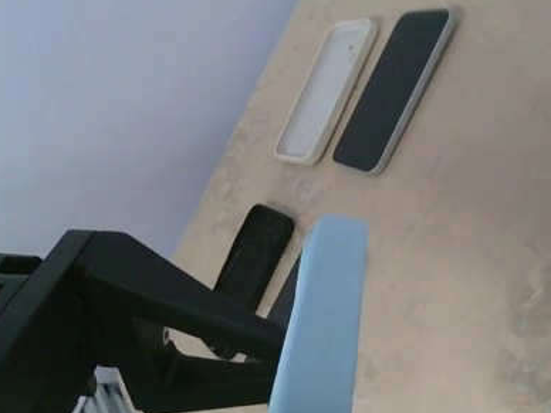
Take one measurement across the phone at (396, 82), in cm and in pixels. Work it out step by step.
Real size ≈ 14.4 cm
Edge pixels: (355, 167), (432, 10)
Size in pixels = √((432 − 355)² + (167 − 10)²) = 175 px
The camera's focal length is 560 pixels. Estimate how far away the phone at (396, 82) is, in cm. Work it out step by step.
Depth = focal length × real size ÷ size in pixels = 560 × 14.4 ÷ 175 = 46.1 cm
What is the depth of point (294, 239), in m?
0.516
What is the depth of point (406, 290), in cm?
39.3
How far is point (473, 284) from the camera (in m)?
0.354
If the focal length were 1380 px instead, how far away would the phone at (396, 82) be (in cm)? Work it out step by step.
Depth = focal length × real size ÷ size in pixels = 1380 × 14.4 ÷ 175 = 113.6 cm
